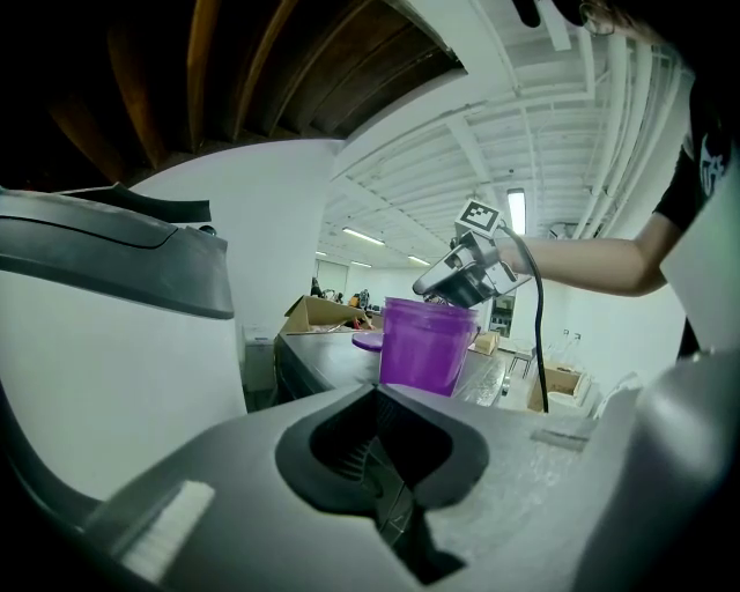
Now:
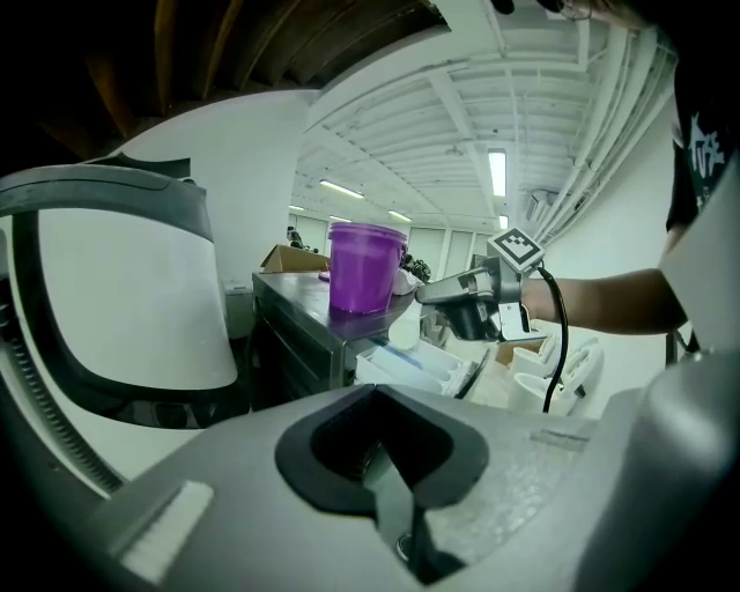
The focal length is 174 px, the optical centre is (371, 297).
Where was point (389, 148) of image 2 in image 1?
[408, 196]
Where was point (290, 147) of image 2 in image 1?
[317, 196]
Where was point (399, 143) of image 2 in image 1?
[418, 191]
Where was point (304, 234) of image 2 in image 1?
[326, 278]
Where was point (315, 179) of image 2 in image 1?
[337, 227]
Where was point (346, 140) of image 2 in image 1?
[368, 190]
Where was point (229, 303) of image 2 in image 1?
[248, 355]
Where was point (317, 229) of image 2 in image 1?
[338, 273]
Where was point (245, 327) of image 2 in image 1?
[266, 382]
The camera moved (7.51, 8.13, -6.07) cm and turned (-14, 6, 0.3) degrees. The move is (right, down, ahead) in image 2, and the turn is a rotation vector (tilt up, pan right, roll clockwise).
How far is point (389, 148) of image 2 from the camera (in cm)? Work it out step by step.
Same point in image 1: (408, 196)
Lens distortion: too large to triangulate
Depth ≈ 220.6 cm
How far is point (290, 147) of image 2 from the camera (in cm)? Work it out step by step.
Same point in image 1: (317, 196)
Lens distortion: too large to triangulate
Depth ≈ 118.6 cm
